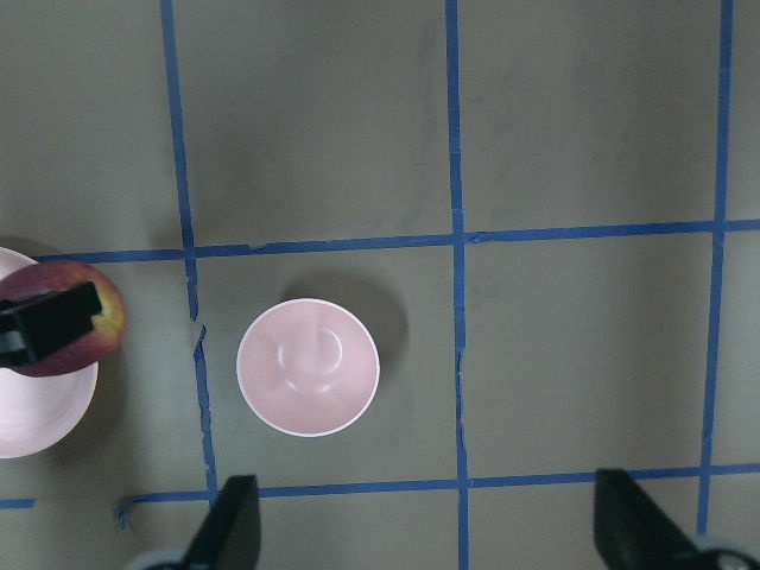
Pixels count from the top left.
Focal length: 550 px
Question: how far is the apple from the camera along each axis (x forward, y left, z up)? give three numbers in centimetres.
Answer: (43.3, 21.7, -3.1)

